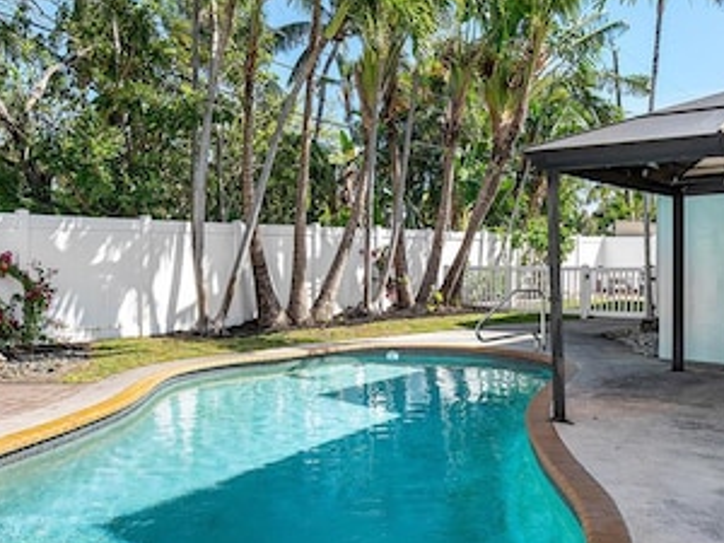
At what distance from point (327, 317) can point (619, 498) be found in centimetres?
1212

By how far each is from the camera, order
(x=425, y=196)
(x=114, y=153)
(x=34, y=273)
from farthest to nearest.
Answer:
(x=425, y=196)
(x=114, y=153)
(x=34, y=273)

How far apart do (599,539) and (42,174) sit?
1425 centimetres

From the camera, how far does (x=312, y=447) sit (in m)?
7.70

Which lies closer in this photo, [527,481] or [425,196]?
[527,481]

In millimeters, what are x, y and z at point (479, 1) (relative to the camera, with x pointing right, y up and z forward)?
(2561, 5892, 16308)

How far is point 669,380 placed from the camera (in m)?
9.46

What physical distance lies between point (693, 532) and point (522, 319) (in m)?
14.0

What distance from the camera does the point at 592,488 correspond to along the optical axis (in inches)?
202

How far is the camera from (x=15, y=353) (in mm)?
11654

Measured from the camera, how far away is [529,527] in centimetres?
542

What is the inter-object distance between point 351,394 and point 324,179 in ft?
43.9

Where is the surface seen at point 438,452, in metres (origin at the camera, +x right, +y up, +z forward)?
(0.77, -1.84, 7.55)

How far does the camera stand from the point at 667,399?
822 cm

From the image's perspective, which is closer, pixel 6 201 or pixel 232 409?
pixel 232 409

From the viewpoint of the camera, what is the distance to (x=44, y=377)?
10086mm

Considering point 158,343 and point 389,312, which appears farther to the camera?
point 389,312

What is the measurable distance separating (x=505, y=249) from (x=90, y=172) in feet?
46.5

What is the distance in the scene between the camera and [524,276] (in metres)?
22.5

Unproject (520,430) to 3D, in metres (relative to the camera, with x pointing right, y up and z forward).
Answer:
(1.72, -1.73, 8.07)

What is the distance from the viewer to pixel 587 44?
1924 cm

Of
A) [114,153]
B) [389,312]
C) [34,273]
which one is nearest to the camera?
[34,273]

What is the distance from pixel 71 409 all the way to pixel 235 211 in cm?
1179
